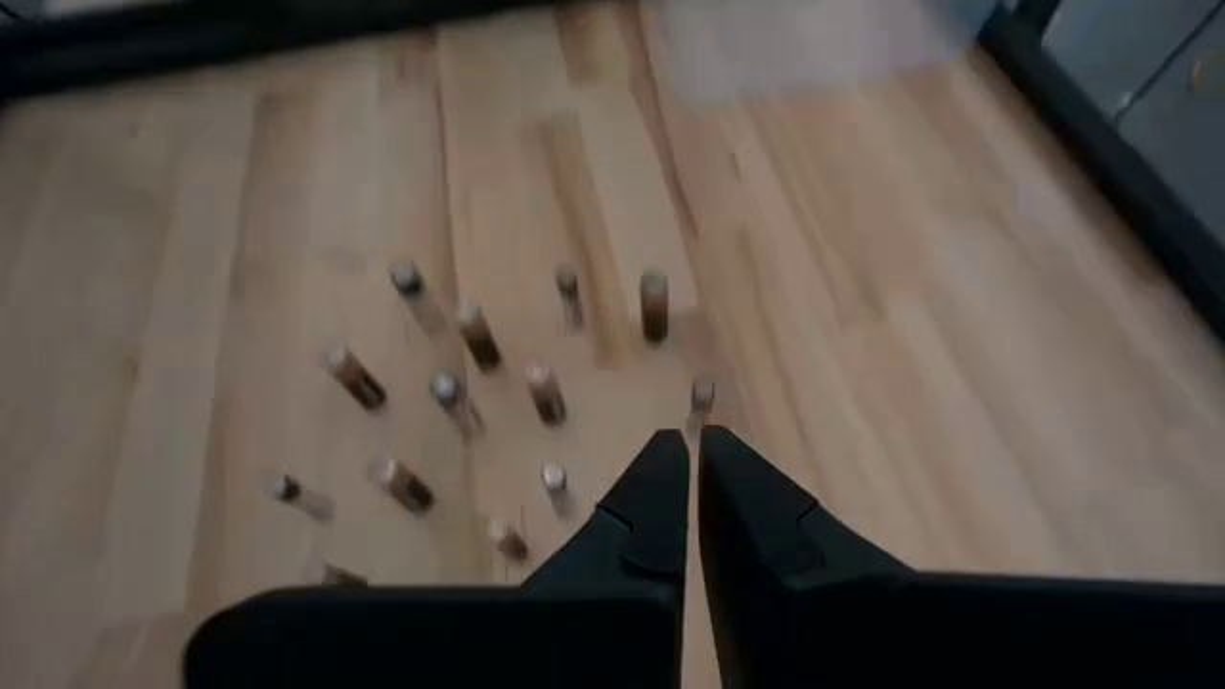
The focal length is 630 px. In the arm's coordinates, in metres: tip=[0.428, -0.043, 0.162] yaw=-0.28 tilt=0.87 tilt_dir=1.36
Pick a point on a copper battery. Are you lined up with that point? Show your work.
Copper battery: at (341, 364)
Spot straight below the gripper: (672, 592)
Error right in the image ≈ -0.148 m
Error up in the image ≈ 0.096 m
Image right, in the arm's axes = (cos(yaw), sin(yaw)) = (cos(-0.28), sin(-0.28)) = (0.961, -0.276)
Image up, in the arm's axes = (-sin(yaw), cos(yaw)) = (0.276, 0.961)
Move = error right × image right + error up × image up = -0.148 × (0.961, -0.276) + 0.096 × (0.276, 0.961) = (-0.116, 0.133) m
Goal = tip + move = (0.428, -0.043) + (-0.116, 0.133) = (0.312, 0.090) m
Length of the move = √((-0.116)² + 0.133²) = 0.176 m
Lined up (within 0.02 m)? 0.176 ≥ 0.02, so no
